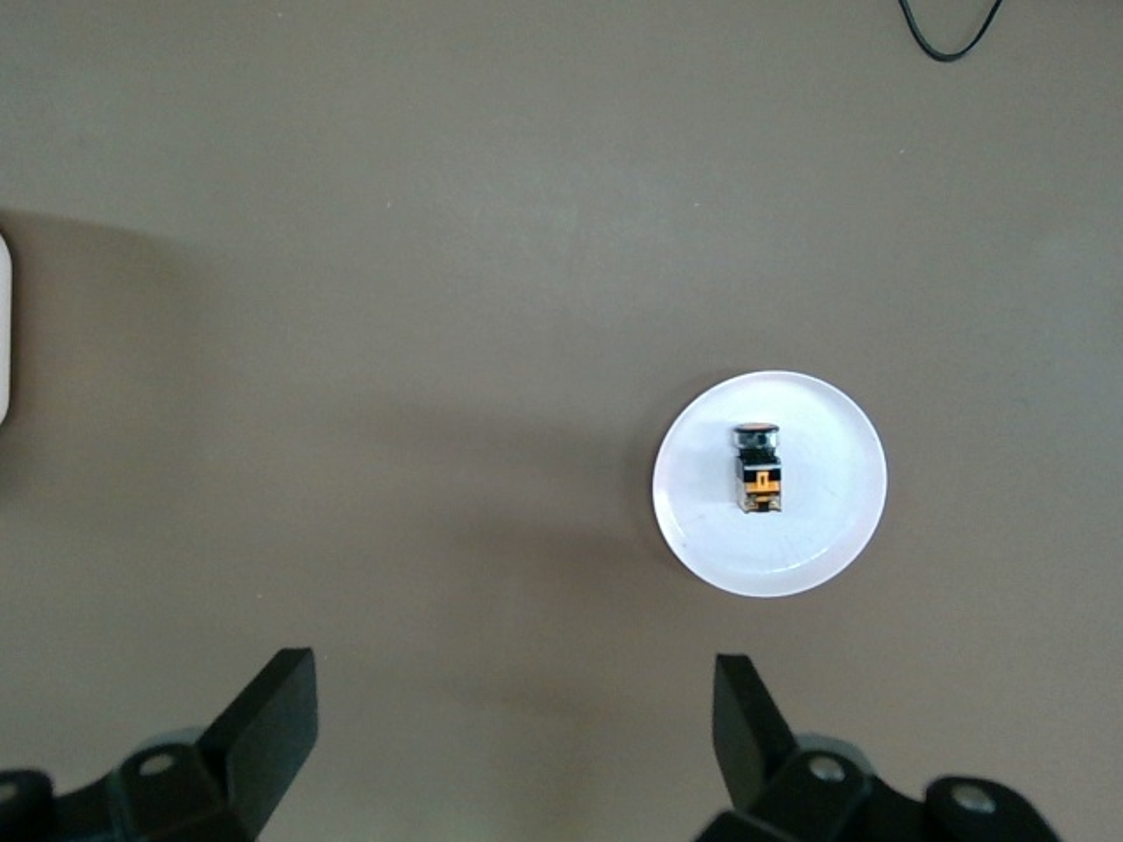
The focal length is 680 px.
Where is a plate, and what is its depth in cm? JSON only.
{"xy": [750, 553], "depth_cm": 56.1}
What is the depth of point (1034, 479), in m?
0.55
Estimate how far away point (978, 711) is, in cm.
58.2
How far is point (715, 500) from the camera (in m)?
0.56
